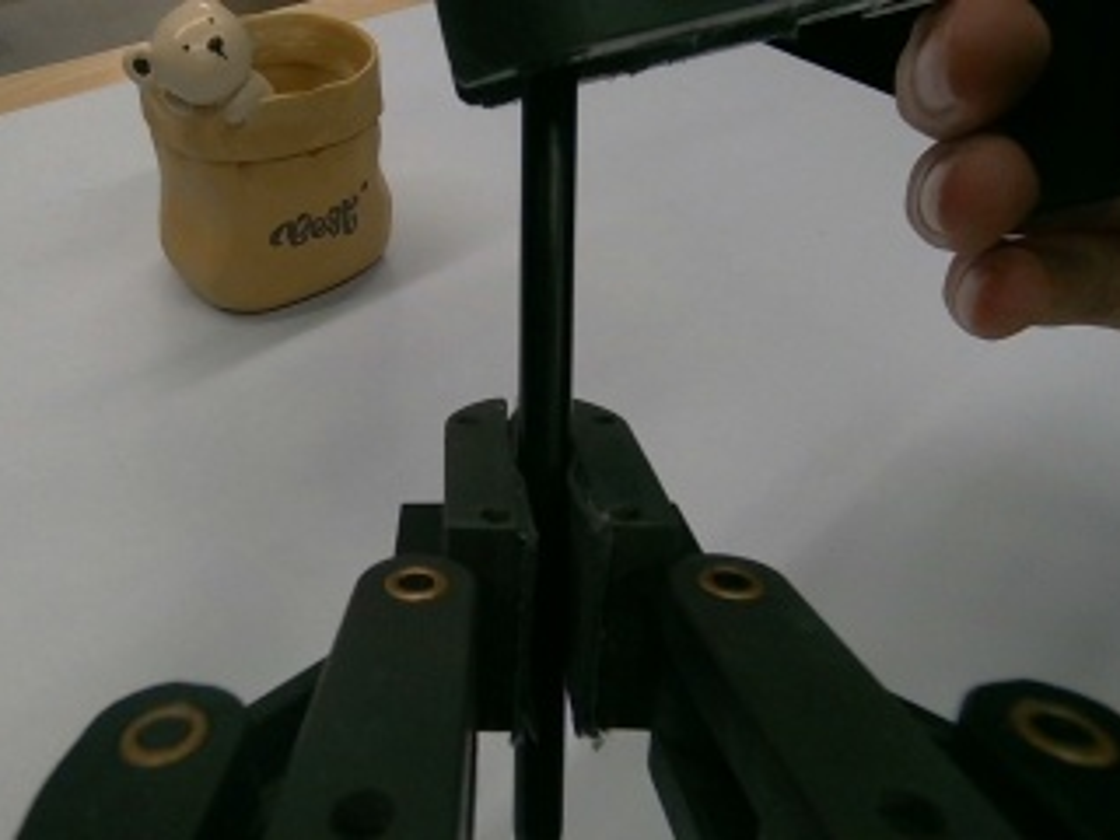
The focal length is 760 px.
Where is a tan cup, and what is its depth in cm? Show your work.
Position in the image: (274, 218)
Opposite edges: (163, 176), (374, 146)
Size in the image = sqrt((374 - 163)^2 + (176 - 146)^2) = 213 px
True size: about 7.0 cm
Depth = focal length * true size / size in the image = 760 * 7.0 / 213 = 25.0 cm
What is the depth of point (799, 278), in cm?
29.8
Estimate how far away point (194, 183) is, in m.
0.241
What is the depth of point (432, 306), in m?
0.282
